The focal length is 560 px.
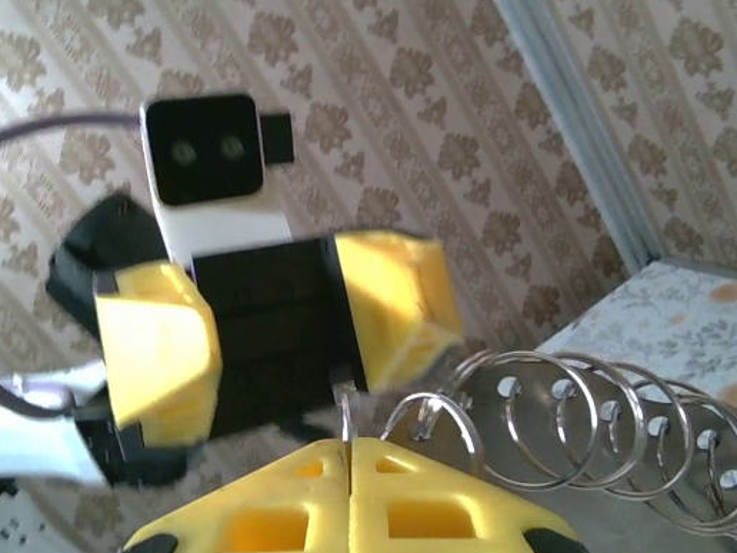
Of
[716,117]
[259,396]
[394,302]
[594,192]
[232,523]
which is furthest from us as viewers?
[594,192]

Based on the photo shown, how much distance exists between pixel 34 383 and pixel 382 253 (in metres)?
0.297

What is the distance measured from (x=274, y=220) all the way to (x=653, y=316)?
0.674 metres

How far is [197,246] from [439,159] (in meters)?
0.635

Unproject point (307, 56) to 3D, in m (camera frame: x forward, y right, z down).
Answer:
(0.729, -0.081, -0.293)

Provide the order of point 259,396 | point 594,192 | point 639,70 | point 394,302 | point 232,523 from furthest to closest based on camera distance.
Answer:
point 594,192 → point 639,70 → point 259,396 → point 394,302 → point 232,523

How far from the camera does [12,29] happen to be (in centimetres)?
63.0

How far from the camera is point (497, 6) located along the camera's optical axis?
0.781 meters

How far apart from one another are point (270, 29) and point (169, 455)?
0.664m

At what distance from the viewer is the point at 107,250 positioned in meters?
0.262

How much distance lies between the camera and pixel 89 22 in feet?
2.135

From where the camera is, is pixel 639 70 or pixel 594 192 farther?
pixel 594 192

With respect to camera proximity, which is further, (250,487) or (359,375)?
(359,375)

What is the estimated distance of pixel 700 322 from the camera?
0.694 meters

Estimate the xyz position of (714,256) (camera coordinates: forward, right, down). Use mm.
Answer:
(793, 481, -28)

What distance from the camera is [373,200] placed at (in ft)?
2.596

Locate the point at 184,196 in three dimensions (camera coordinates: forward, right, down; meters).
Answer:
(0.207, -0.069, -0.030)

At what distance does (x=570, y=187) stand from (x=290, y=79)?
45.4cm

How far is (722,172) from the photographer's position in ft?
2.251

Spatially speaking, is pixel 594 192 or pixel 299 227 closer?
pixel 299 227

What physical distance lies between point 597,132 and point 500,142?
5.66 inches

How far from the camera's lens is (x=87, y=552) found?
777mm

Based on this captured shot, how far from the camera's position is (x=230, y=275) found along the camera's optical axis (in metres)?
0.206
